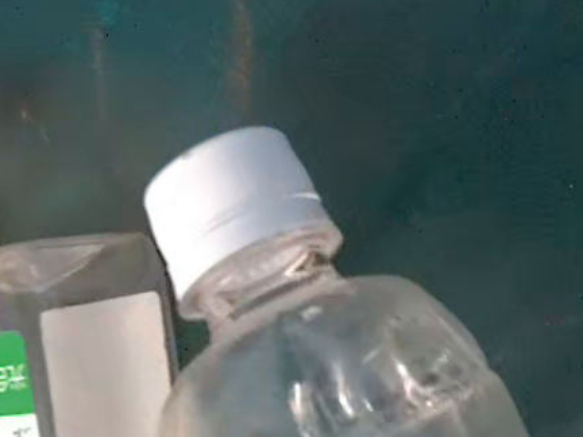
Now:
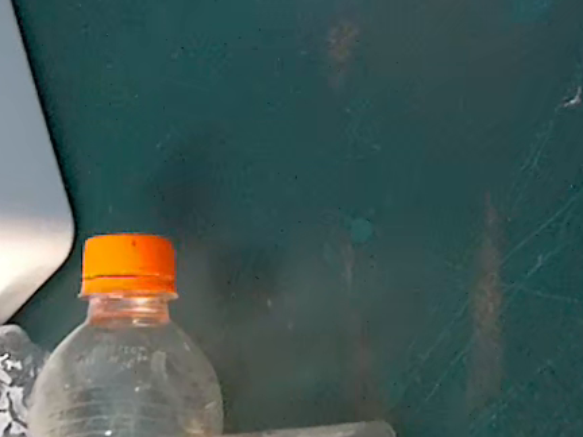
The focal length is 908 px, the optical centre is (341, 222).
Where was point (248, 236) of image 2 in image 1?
out of view
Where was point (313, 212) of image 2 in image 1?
out of view
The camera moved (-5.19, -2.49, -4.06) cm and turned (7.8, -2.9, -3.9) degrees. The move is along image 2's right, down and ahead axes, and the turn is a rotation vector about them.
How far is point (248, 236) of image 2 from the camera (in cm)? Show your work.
Match in image 1: out of view, so can't triangulate
Depth ≈ 31.5 cm
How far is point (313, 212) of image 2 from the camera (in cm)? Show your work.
Match in image 1: out of view, so can't triangulate
Depth ≈ 29.7 cm
